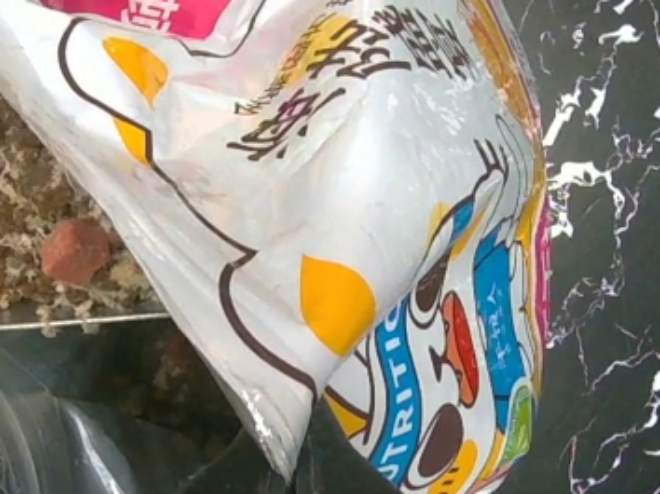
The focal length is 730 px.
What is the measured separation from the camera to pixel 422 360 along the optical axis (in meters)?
0.171

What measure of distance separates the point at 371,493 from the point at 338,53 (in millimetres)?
108

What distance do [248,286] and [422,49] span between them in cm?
8.2

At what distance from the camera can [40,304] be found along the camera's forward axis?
204 millimetres

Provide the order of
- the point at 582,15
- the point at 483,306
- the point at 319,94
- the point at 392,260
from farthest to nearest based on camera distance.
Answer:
the point at 582,15
the point at 483,306
the point at 319,94
the point at 392,260

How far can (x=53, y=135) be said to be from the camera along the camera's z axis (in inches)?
5.50

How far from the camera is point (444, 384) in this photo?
0.180 metres

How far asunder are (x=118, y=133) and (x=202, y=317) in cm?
4.7

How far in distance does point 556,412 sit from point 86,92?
374 millimetres

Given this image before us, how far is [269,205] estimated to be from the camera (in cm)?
13.6

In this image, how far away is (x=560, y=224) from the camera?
1.404 ft

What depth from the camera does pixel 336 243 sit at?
13.1 cm

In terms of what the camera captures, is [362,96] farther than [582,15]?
No

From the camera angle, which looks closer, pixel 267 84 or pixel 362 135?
pixel 362 135

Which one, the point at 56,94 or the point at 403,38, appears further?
the point at 403,38

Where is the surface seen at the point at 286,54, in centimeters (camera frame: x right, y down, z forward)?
(-1.1, -4.5, 17.7)

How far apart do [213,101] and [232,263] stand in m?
0.050

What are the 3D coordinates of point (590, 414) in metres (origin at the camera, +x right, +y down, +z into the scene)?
(0.158, 0.102, 0.442)

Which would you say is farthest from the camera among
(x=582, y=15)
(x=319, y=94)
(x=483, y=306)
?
(x=582, y=15)

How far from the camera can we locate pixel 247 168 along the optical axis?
0.471ft

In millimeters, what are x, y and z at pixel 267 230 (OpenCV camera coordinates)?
(-11, -3, 131)

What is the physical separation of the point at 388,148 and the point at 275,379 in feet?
0.196

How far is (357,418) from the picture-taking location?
150 millimetres
